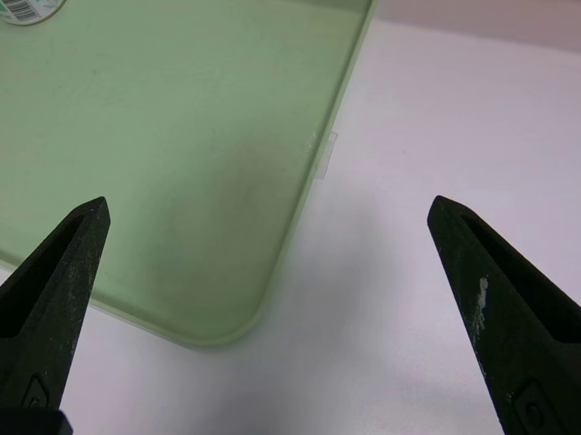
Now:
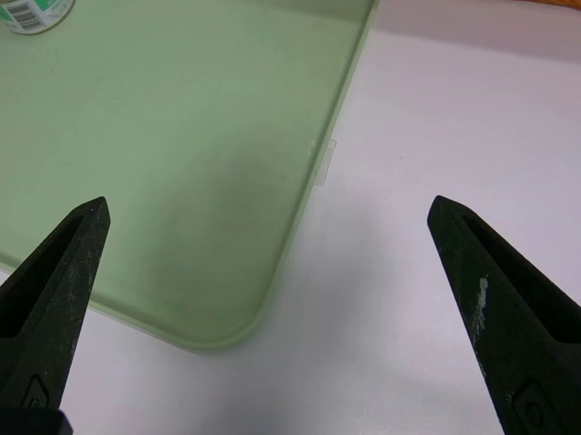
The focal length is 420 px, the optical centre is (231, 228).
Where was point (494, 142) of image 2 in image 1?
[499, 136]
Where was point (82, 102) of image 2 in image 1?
[78, 95]
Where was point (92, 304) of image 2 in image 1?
[92, 302]
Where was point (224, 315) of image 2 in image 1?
[224, 312]
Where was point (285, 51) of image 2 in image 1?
[285, 43]
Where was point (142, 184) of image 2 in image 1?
[140, 180]
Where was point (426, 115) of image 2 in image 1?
[429, 107]
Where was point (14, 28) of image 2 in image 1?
[8, 19]
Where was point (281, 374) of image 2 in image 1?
[281, 372]
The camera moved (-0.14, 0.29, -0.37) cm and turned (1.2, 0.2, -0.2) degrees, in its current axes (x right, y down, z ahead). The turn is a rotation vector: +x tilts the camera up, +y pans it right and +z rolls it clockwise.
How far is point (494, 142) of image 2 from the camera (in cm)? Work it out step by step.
In image 1: (499, 136)
Lens distortion: small
With the camera's turn undone = (499, 136) rotated by (-1.2, -0.2, 0.2) degrees = (496, 146)
Parallax in y = 146 - 142 = 4 px, too small to triangulate
Depth ≈ 23.3 cm
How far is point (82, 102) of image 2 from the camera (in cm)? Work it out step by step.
In image 1: (78, 95)
Lens distortion: small
With the camera's turn undone = (78, 95) rotated by (-1.2, -0.2, 0.2) degrees = (78, 104)
Parallax in x = 78 - 82 = -4 px, too small to triangulate
Depth ≈ 28.8 cm
